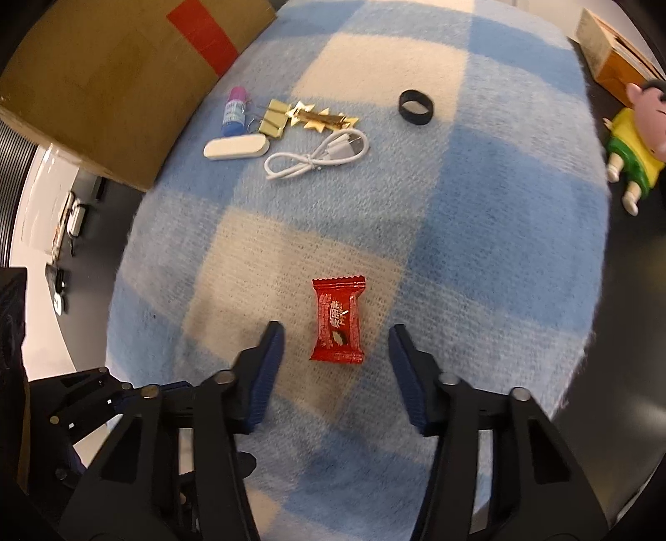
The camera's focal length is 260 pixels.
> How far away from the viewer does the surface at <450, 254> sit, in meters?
0.132 meters
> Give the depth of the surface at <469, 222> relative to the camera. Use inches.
5.2 inches
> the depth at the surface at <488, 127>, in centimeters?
13.4 centimeters
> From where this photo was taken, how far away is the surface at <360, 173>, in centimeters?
15.3 centimeters
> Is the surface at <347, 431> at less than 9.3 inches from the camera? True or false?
true
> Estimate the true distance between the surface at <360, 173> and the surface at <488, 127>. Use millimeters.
99 millimeters
